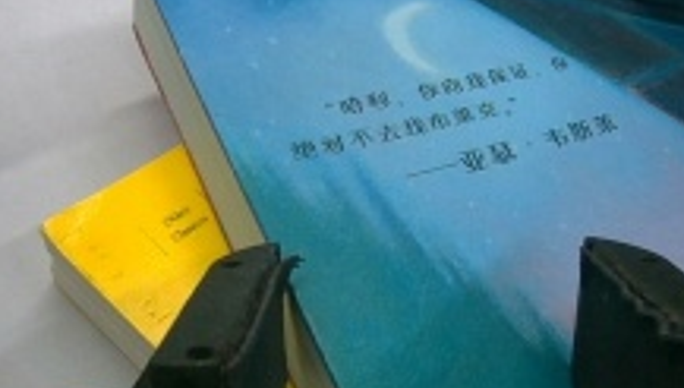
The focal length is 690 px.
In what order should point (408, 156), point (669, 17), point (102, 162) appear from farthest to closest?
point (669, 17) → point (102, 162) → point (408, 156)

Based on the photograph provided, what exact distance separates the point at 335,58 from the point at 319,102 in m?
0.012

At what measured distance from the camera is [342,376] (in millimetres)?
93

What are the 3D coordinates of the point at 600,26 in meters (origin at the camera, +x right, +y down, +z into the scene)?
(0.062, -0.040, 0.163)

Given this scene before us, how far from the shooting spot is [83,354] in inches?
4.97

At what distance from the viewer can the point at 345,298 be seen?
10.1cm

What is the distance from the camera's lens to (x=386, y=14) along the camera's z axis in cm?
14.5

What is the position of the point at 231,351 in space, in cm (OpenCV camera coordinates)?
(-1.1, 1.6, 6.8)

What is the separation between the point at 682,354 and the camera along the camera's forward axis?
66 mm

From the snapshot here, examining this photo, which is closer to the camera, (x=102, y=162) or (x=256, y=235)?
(x=256, y=235)

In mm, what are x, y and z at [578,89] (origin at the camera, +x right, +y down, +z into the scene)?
(51, -22, 146)

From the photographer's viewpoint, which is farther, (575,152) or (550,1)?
(550,1)

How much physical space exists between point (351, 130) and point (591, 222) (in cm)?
4.6

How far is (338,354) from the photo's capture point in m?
0.097

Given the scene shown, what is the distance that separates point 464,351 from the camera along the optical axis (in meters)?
0.103

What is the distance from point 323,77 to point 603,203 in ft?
0.188

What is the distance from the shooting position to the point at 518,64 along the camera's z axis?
0.146m

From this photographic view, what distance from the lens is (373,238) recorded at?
0.365 feet

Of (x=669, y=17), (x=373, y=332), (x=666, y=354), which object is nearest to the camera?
(x=666, y=354)

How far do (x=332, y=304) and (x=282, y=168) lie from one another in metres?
0.028

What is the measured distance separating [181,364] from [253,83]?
0.070m

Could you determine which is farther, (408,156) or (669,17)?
(669,17)
